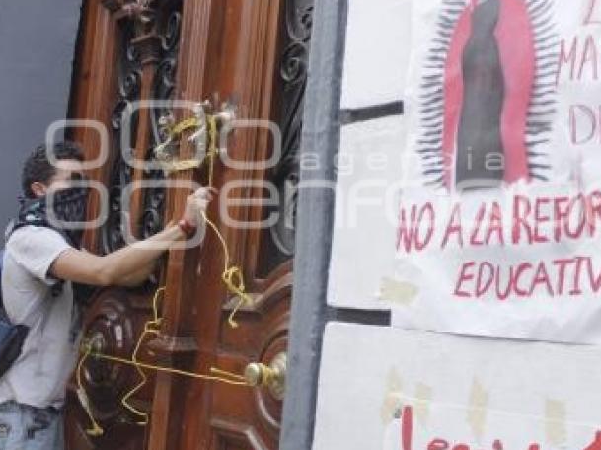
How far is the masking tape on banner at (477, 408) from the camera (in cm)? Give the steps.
Endpoints: (479, 380), (474, 436)
Real size ≈ 9.6 cm
Apparent size = sqrt((479 - 474)^2 + (436 - 380)^2) = 56 px
Focal length ≈ 960 px
Depth = focal length * real size / apparent size = 960 * 9.6 / 56 = 164.6 cm
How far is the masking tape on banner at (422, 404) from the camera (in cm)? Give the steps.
Endpoints: (424, 383), (421, 420)
Real size ≈ 6.8 cm
Apparent size = sqrt((424 - 421)^2 + (420 - 383)^2) = 37 px
Depth = focal length * real size / apparent size = 960 * 6.8 / 37 = 176.4 cm
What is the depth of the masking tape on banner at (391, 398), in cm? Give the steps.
Endpoints: (395, 368), (387, 422)
Real size ≈ 10.1 cm
Apparent size = sqrt((395 - 387)^2 + (422 - 368)^2) = 55 px
Depth = focal length * real size / apparent size = 960 * 10.1 / 55 = 176.3 cm
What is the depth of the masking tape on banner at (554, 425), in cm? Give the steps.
Endpoints: (555, 399), (555, 446)
Real size ≈ 7.4 cm
Apparent size = 446 - 399 = 47 px
Depth = focal length * real size / apparent size = 960 * 7.4 / 47 = 151.1 cm
